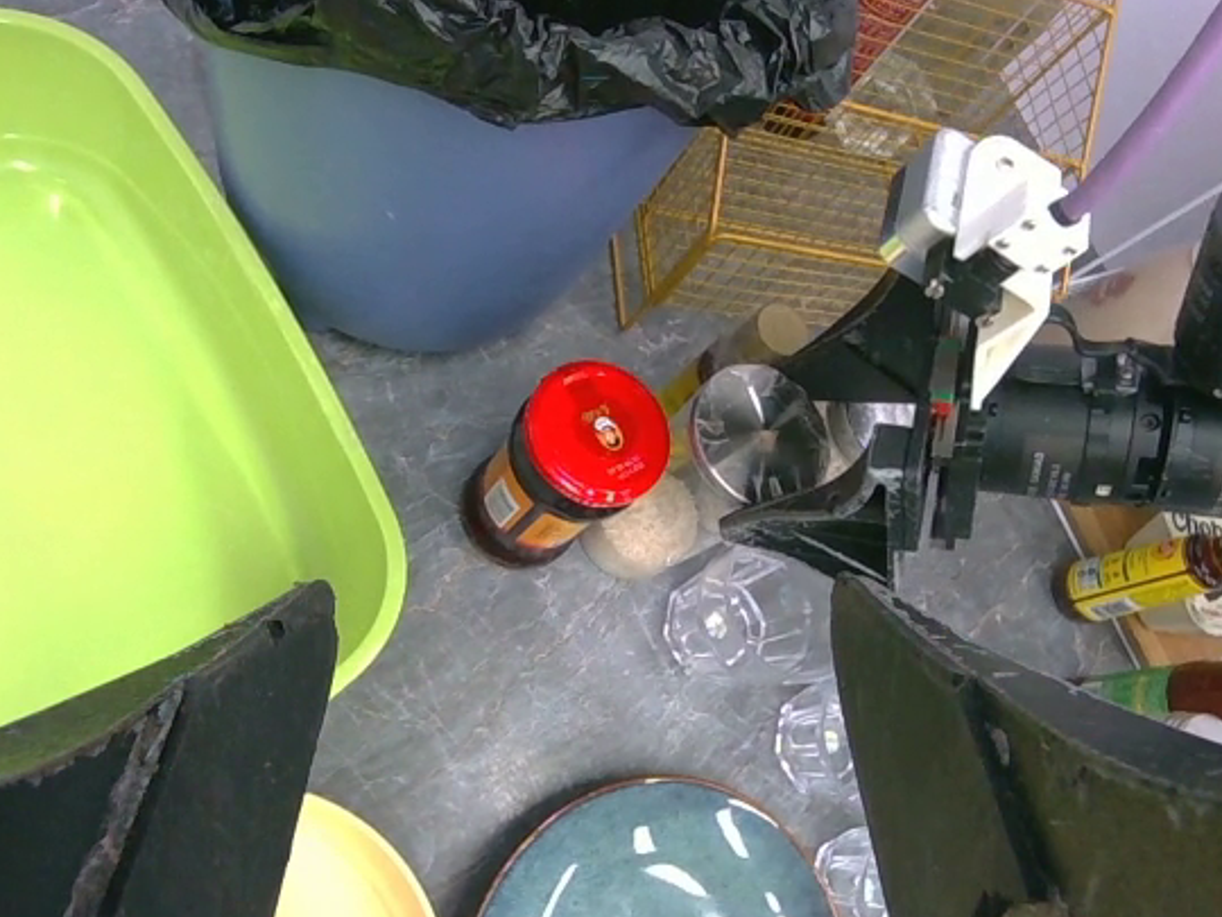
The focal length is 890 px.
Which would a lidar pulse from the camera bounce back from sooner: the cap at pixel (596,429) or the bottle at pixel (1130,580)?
The cap
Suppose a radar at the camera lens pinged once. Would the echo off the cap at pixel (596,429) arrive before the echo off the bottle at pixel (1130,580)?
Yes
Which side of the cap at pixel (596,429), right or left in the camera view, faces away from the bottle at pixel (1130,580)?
Left
